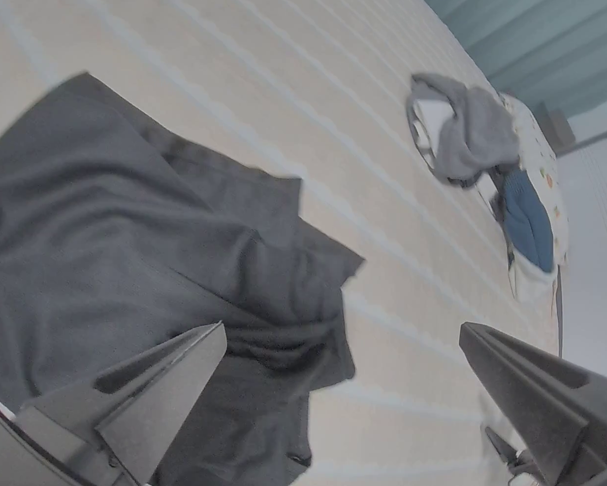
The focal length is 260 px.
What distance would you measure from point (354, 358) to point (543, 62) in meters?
1.713

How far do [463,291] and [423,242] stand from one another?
11.7cm

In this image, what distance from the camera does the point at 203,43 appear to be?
0.664ft

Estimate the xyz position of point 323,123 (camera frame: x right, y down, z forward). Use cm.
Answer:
(2.0, -13.0, 26.1)

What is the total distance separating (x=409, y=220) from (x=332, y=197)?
12.1 centimetres

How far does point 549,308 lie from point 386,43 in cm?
91.3

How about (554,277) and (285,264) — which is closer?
(285,264)

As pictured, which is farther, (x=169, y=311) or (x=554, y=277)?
(x=554, y=277)

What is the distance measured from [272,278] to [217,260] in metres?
0.041

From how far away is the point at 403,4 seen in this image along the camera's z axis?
0.525m

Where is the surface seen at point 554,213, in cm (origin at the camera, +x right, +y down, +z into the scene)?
(80.9, -6.7, 58.9)

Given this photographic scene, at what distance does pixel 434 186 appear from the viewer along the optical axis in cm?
35.4

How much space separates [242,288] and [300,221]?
0.073m

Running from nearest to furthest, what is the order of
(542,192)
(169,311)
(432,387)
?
(169,311) → (432,387) → (542,192)

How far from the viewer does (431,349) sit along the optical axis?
285mm

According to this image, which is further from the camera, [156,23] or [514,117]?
[514,117]

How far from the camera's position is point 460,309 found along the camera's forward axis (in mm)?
330

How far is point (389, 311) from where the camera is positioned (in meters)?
0.261

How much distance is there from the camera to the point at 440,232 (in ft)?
1.103

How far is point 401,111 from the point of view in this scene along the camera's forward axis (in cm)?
35.0

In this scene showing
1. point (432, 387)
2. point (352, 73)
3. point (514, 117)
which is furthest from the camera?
point (514, 117)

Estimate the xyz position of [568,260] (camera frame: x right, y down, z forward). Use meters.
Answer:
(0.991, 0.108, 0.665)

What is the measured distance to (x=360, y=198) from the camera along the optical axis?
0.268 m
